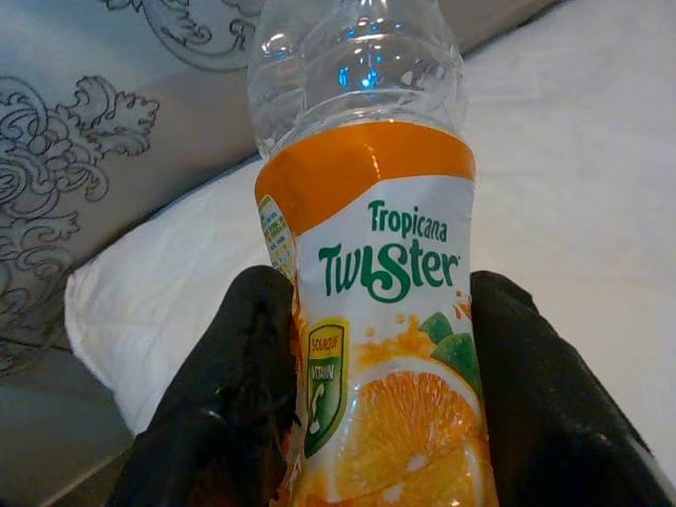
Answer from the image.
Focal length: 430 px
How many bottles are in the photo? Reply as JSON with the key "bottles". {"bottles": 1}
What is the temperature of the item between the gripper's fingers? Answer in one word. Unknown
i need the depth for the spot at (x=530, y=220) 29.1 cm from the camera.
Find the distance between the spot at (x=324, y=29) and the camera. That's 10.3 cm.
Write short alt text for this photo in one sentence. A clear plastic Tropicana Twister bottle is held between two black gripper fingers above a white cloth.
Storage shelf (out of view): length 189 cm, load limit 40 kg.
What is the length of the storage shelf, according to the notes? The storage shelf is 189 cm long.
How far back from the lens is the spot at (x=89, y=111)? Around 32.0 cm.
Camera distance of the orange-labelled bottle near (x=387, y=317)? Looks like 7.0 cm.
